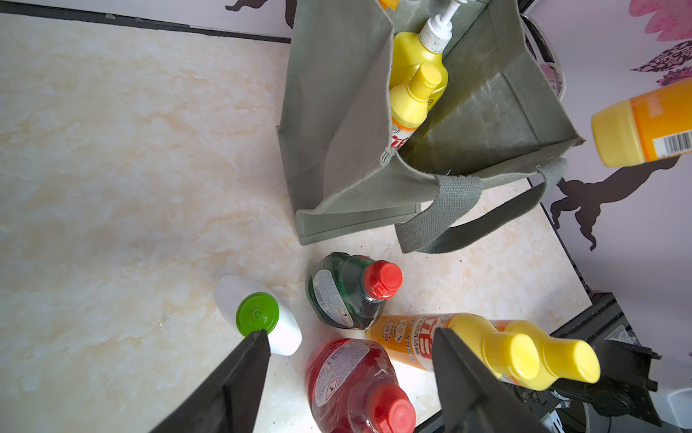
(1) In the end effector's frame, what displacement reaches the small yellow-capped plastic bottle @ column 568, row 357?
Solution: right: 6.8 inches; down: 3.8 inches; forward: 2.3 inches
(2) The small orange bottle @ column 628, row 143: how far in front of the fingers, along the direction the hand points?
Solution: approximately 5.6 inches
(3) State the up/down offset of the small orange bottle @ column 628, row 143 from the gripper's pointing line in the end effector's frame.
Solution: up: 1.6 inches
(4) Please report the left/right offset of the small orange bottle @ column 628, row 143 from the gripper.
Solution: right: 9.4 inches
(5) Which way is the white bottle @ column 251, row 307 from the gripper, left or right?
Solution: left
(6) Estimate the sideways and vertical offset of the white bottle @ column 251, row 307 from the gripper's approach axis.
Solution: left: 2.6 inches; down: 1.7 inches
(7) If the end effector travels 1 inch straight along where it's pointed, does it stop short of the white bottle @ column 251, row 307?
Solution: yes
